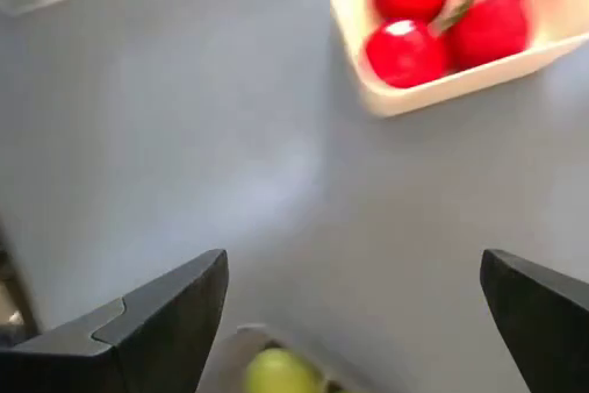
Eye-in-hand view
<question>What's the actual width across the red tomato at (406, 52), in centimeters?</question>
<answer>6cm</answer>
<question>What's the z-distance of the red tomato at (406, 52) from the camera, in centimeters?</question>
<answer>28cm</answer>
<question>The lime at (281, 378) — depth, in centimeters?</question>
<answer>28cm</answer>
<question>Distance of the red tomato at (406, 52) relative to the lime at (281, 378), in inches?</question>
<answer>10in</answer>
